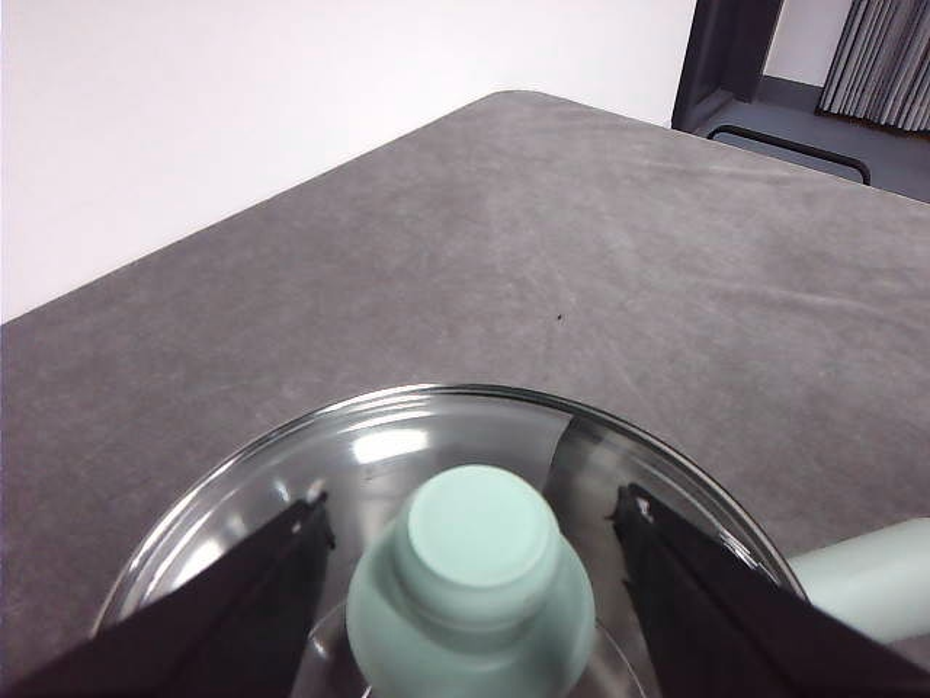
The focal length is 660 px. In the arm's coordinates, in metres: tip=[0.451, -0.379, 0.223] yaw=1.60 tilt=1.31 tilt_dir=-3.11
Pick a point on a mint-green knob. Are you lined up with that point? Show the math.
Mint-green knob: at (471, 576)
Going straight down, the gripper lands at: (481, 508)
Gap right in the picture ≈ -0.001 m
Gap up in the picture ≈ -0.013 m
Picture right, in the arm's axes = (cos(yaw), sin(yaw)) = (cos(1.60), sin(1.60)) = (-0.029, 1.000)
Picture up, in the arm's axes = (-sin(yaw), cos(yaw)) = (-1.000, -0.029)
Move = gap right × picture right + gap up × picture up = -0.001 × (-0.029, 1.000) + (-0.013) × (-1.000, -0.029) = (0.013, -0.001) m
New position = tip + move = (0.451, -0.379) + (0.013, -0.001) = (0.464, -0.380) m
Length of the move = √(0.013² + (-0.001)²) = 0.013 m
Lined up (within 0.02 m)? 0.013 < 0.02, so yes
